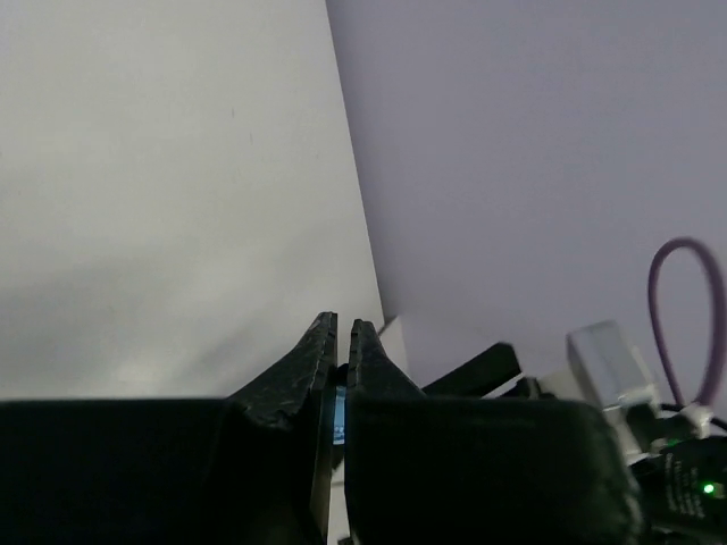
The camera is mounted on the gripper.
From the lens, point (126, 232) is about 390 mm away.
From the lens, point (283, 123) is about 603 mm away.
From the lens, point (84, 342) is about 353 mm away.
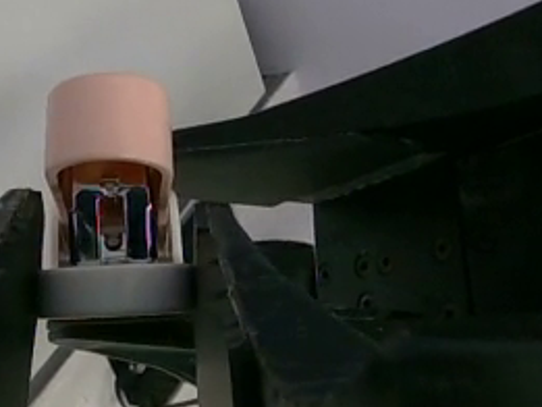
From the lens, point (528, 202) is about 182 mm away.
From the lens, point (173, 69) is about 685 mm away.
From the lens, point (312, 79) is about 858 mm away.
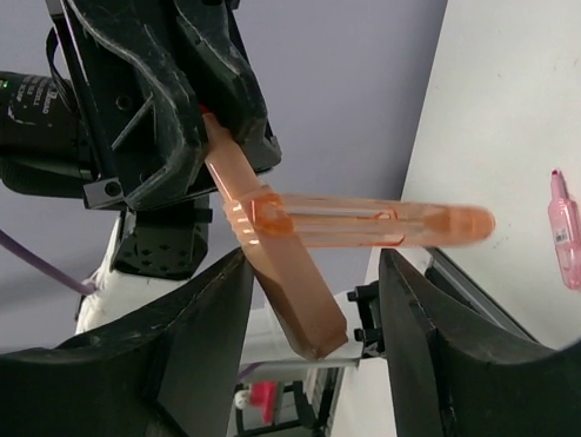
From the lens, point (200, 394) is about 94 mm away.
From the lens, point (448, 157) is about 635 mm away.
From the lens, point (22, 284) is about 754 mm away.
